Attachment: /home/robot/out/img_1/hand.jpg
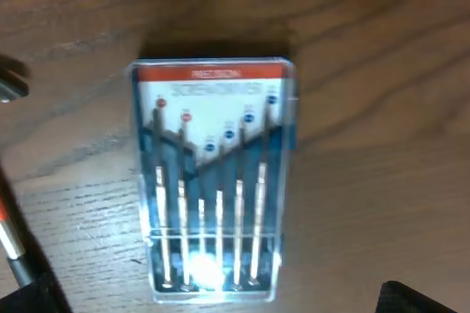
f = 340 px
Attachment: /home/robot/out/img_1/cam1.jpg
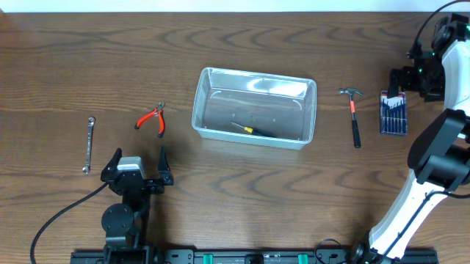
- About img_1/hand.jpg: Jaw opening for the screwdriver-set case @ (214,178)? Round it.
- 7 centimetres
